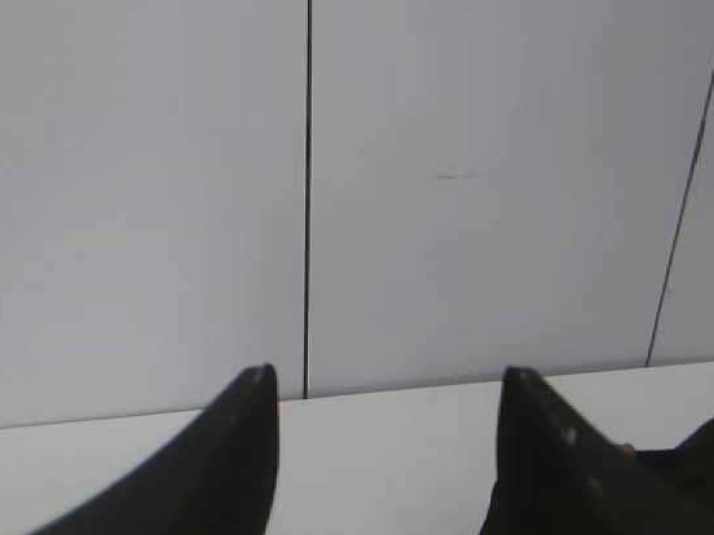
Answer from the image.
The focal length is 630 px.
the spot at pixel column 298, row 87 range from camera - 510 mm.
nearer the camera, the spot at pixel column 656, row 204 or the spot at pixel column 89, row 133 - The spot at pixel column 89, row 133.
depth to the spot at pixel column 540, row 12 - 522 mm.
